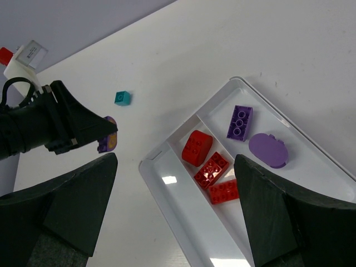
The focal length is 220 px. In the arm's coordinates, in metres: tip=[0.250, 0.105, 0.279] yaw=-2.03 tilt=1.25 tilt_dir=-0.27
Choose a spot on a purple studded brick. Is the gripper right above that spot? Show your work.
Purple studded brick: pixel (240, 122)
Spot straight below the gripper: (258, 188)
Gap right in the picture ≈ -0.016 m
Gap up in the picture ≈ 0.114 m
Picture right, in the arm's axes = (cos(yaw), sin(yaw)) = (cos(-2.03), sin(-2.03)) = (-0.443, -0.896)
Picture up, in the arm's axes = (-sin(yaw), cos(yaw)) = (0.896, -0.443)
Move = gap right · picture right + gap up · picture up = -0.016 · (-0.443, -0.896) + 0.114 · (0.896, -0.443) = (0.109, -0.036) m
New position = tip + move = (0.250, 0.105) + (0.109, -0.036) = (0.359, 0.069) m
Distance to move = √(0.109² + (-0.036)²) = 0.115 m
Lined up (within 0.02 m)? 0.115 ≥ 0.02, so no
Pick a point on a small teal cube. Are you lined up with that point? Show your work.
Small teal cube: pixel (123, 98)
Spot straight below the gripper: (258, 188)
Gap right in the picture ≈ -0.293 m
Gap up in the picture ≈ 0.224 m
Picture right, in the arm's axes = (cos(yaw), sin(yaw)) = (cos(-2.03), sin(-2.03)) = (-0.443, -0.896)
Picture up, in the arm's axes = (-sin(yaw), cos(yaw)) = (0.896, -0.443)
Move = gap right · picture right + gap up · picture up = -0.293 · (-0.443, -0.896) + 0.224 · (0.896, -0.443) = (0.331, 0.163) m
New position = tip + move = (0.250, 0.105) + (0.331, 0.163) = (0.581, 0.268) m
Distance to move = √(0.331² + 0.163²) = 0.369 m
Lined up (within 0.02 m)? 0.369 ≥ 0.02, so no
